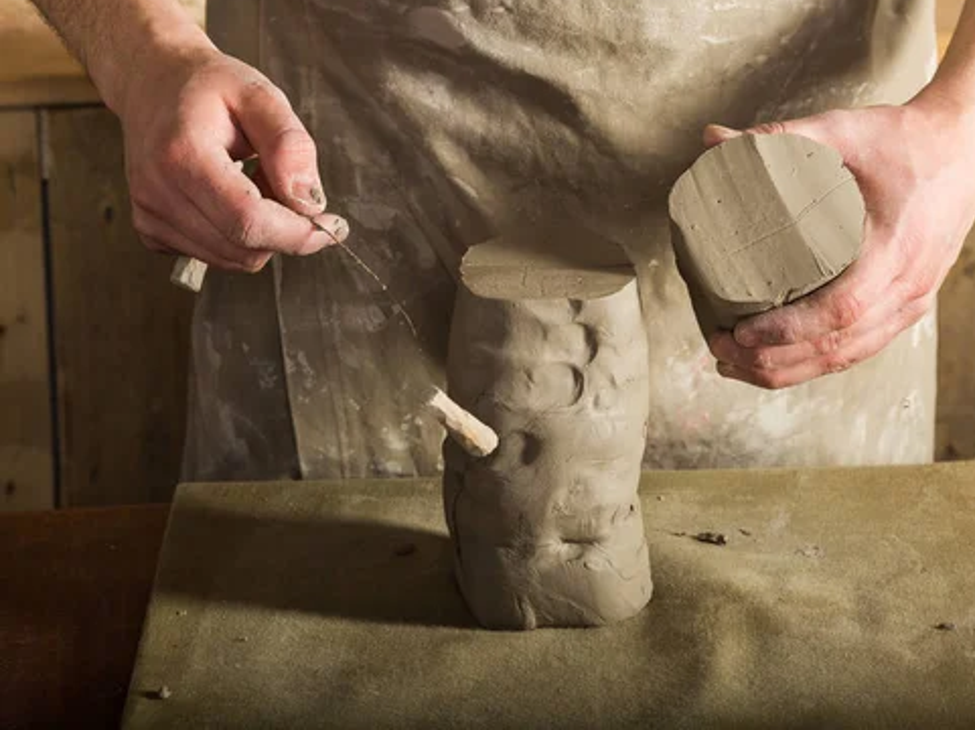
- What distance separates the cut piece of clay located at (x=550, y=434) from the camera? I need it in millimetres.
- 1188 mm
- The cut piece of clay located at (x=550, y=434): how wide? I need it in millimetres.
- 95 mm
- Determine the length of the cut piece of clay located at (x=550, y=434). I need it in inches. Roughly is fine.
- 7 in
